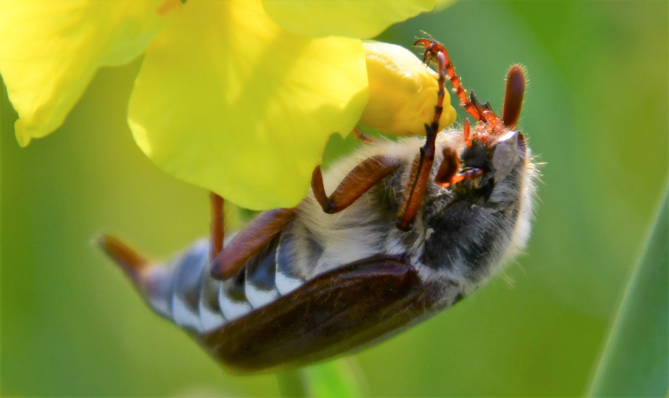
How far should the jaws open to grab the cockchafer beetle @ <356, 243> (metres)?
0.011 m.
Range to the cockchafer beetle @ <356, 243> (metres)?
0.063 m.
